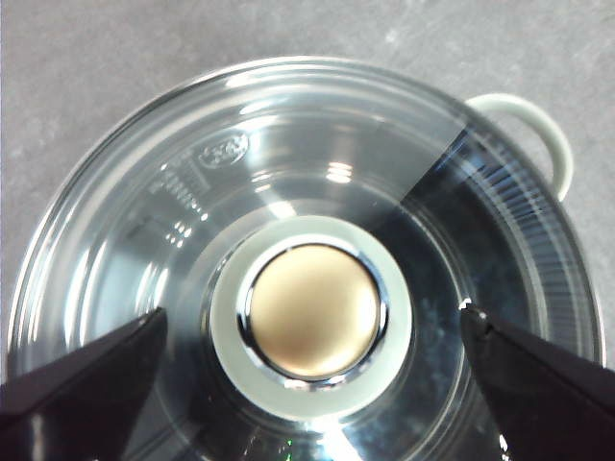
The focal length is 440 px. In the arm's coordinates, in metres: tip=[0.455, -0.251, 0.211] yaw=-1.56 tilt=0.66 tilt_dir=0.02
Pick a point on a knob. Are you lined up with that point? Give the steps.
Knob: at (312, 309)
Spot straight below the gripper: (314, 321)
Error right in the image ≈ 0.000 m
Error up in the image ≈ 0.003 m
Image right, in the arm's axes = (cos(yaw), sin(yaw)) = (cos(-1.56), sin(-1.56)) = (0.011, -1.000)
Image up, in the arm's axes = (-sin(yaw), cos(yaw)) = (1.000, 0.011)
Move = error right × image right + error up × image up = 0.000 × (0.011, -1.000) + 0.003 × (1.000, 0.011) = (0.003, 0.000) m
New position = tip + move = (0.455, -0.251) + (0.003, 0.000) = (0.458, -0.251) m
Length of the move = √(0.003² + 0.000²) = 0.003 m
Lined up (within 0.02 m)? 0.003 < 0.02, so yes
